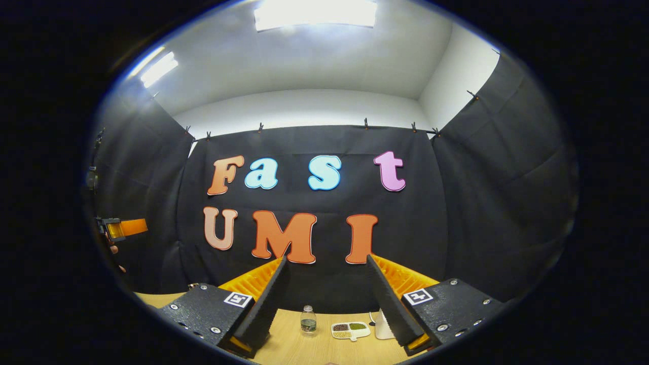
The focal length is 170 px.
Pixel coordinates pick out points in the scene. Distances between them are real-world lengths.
Could you work out the distance between point (360, 262) and point (349, 95)? Reply in plain English.
I'd say 2034 mm.
Less than 590 mm from the camera: is that where point (390, 131) is?
no
Quick one: depth of point (302, 138)? Reply in plain English.
Around 1013 mm.
nearer the camera? point (349, 95) or point (344, 179)
Reply in plain English.
Point (344, 179) is closer to the camera.
Checking: how far is point (344, 179) from point (302, 138)? Reply in plain English.
Around 422 mm, point to point.
Any idea how far point (390, 131) is from point (211, 240)? Reply in plain English.
1369 mm
What distance separates point (303, 214) from the camera? Reply in plain English.
I'd estimate 831 mm.
